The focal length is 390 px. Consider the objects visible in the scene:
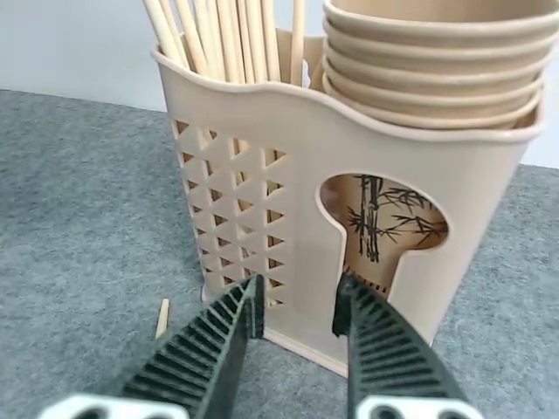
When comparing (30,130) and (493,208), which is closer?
(493,208)

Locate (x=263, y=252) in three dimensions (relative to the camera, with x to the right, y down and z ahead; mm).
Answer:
(-13, 21, 196)

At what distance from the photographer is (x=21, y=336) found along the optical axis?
232 mm

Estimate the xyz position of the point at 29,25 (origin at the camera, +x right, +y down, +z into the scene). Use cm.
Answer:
(-30.7, -21.7, 46.1)

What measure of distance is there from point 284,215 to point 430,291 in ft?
0.224

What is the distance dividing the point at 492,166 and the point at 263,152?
0.082 metres

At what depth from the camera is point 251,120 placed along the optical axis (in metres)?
0.150

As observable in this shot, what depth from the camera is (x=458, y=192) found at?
4.97 inches

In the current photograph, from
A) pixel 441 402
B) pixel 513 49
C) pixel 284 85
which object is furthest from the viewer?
pixel 284 85

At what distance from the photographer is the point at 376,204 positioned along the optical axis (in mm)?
150

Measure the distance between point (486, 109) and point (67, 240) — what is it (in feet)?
0.960

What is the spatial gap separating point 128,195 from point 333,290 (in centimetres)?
22.9

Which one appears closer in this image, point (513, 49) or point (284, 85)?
point (513, 49)

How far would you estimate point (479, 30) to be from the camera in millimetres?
99

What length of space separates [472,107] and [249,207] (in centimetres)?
10.3

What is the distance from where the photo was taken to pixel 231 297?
0.118 metres

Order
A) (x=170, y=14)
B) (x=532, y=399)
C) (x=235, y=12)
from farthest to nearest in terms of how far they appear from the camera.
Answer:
(x=532, y=399)
(x=235, y=12)
(x=170, y=14)

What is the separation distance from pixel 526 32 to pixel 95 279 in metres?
0.271

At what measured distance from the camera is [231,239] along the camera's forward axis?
7.97 inches

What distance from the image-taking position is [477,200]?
12.8cm

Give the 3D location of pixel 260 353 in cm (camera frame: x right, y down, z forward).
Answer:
(-1.7, 8.4, 23.0)

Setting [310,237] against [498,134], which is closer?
[498,134]

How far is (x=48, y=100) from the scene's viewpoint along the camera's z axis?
489mm
